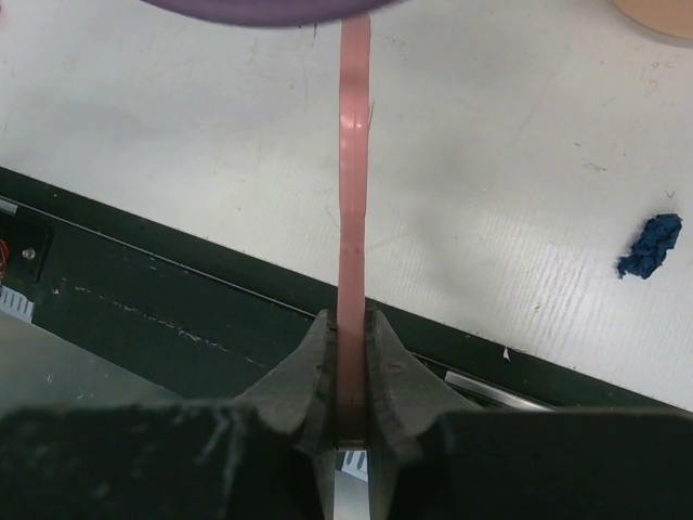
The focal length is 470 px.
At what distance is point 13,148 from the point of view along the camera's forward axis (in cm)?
56.9

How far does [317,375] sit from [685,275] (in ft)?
1.265

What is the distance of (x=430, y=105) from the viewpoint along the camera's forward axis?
0.423 meters

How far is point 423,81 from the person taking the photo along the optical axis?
425mm

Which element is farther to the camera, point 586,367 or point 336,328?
point 586,367

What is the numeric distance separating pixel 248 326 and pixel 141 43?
0.333 meters

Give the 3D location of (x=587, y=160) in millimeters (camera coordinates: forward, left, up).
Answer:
(384, -201, 83)

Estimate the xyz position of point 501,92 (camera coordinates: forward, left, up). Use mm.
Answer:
(405, -136, 146)

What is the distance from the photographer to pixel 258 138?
18.61 inches

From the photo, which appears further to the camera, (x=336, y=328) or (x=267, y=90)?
(x=267, y=90)

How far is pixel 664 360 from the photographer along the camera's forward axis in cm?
36.4

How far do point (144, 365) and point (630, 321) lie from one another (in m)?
0.474

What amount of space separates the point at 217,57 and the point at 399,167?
0.751 feet

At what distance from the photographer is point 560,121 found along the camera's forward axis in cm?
39.1

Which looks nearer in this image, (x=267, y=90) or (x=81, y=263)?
(x=267, y=90)

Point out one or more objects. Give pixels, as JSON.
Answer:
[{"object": "brush", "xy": [354, 161]}]

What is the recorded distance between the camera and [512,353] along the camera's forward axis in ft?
1.330

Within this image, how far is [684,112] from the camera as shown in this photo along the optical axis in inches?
14.35
